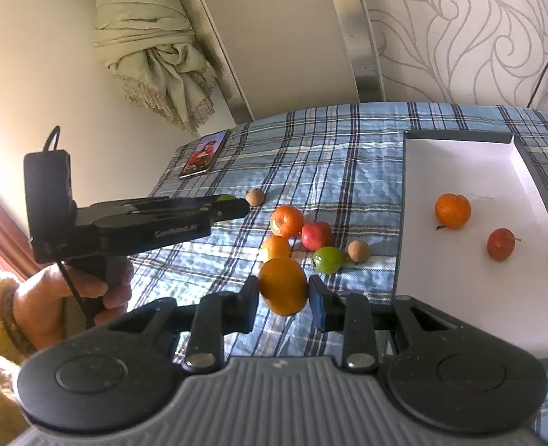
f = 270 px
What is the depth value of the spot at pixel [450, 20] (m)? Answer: 0.351 m, roughly.
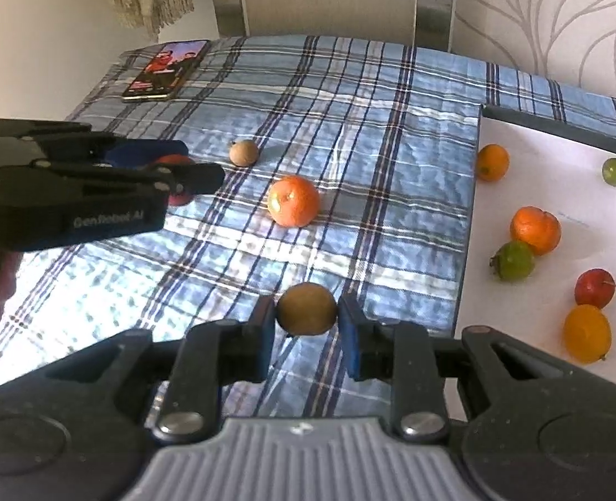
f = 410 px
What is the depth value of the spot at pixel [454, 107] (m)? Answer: 0.414 m, roughly.
